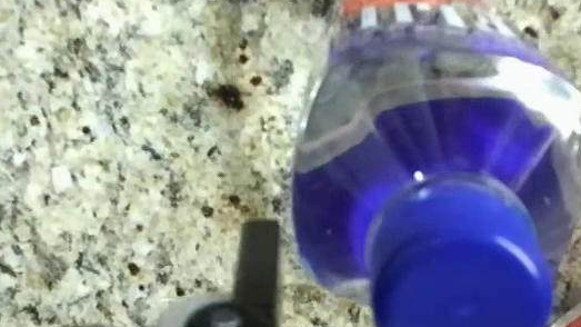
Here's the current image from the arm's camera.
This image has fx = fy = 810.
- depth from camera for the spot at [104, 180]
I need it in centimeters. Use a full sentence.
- From the viewpoint of this photo, the spot at [104, 180] is 32.6 cm away.
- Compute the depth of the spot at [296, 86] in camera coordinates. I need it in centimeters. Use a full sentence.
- The estimated depth of the spot at [296, 86] from the camera is 30.5 cm.
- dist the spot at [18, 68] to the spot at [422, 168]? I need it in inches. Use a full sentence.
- The segment joining the spot at [18, 68] and the spot at [422, 168] has a length of 8.0 in.
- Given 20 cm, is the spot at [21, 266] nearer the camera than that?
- no
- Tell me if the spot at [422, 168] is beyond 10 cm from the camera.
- yes
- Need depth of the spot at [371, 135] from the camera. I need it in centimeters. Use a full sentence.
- Seen from the camera, the spot at [371, 135] lies at a depth of 16.6 cm.
